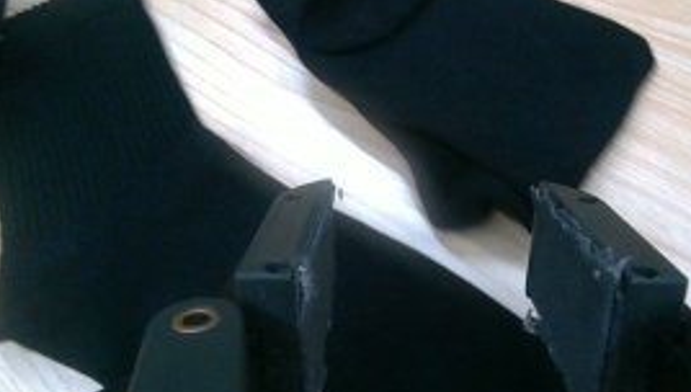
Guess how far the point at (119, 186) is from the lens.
0.194 meters from the camera.
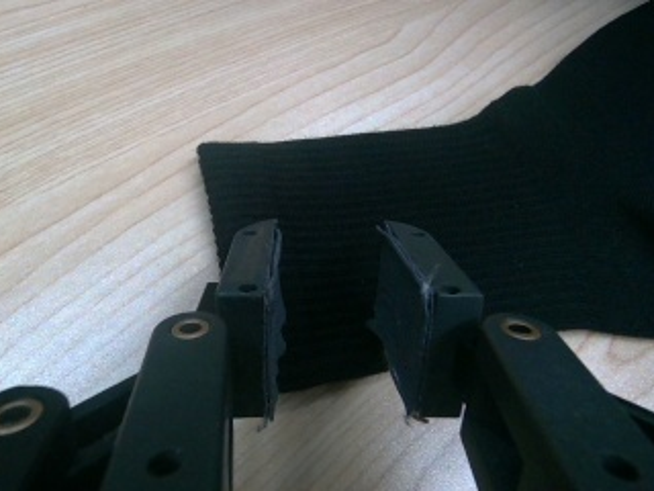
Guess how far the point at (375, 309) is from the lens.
0.097 meters from the camera.
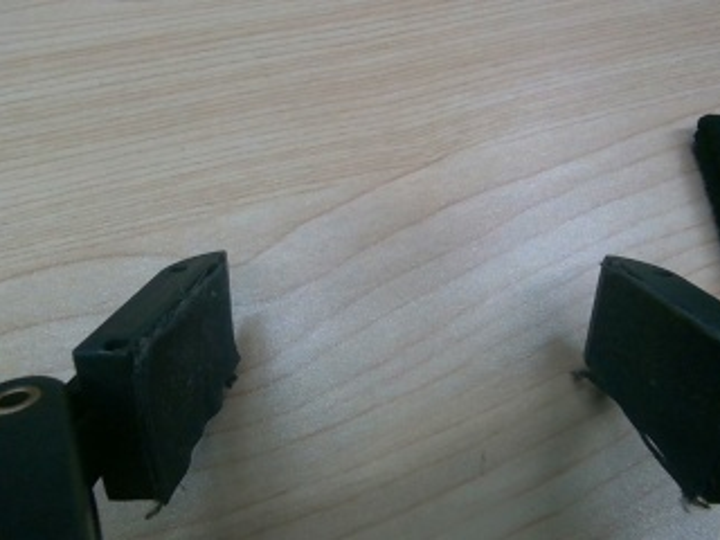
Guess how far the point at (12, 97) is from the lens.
0.140 meters from the camera.
